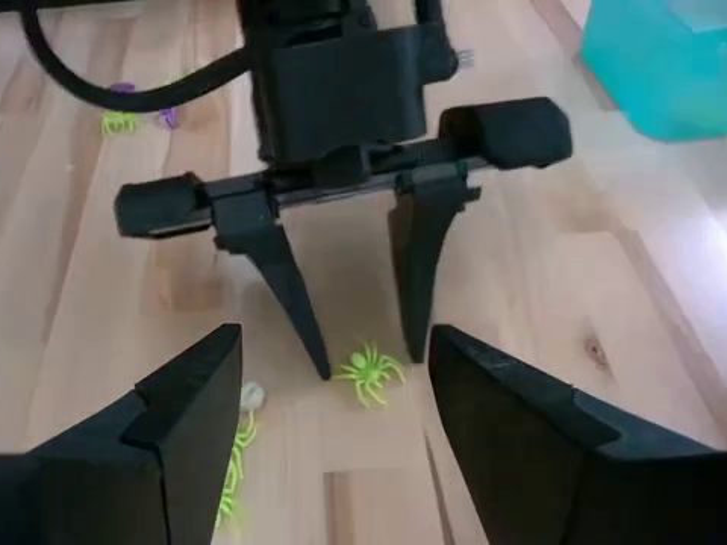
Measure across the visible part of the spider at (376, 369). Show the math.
True span ~ 2.3 cm
Edge pixels: (356, 394), (388, 356)
Span in pixels = sqrt((388 - 356)**2 + (394 - 356)**2) = 50 px
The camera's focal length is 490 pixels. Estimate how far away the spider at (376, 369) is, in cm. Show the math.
Distance = focal length * true span / span in pixels = 490 * 2.3 / 50 = 22.5 cm
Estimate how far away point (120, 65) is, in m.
0.380
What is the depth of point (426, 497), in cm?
19.0
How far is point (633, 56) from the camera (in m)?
0.292
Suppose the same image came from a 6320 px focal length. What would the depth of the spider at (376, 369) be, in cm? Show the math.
Distance = focal length * true span / span in pixels = 6320 * 2.3 / 50 = 290.7 cm
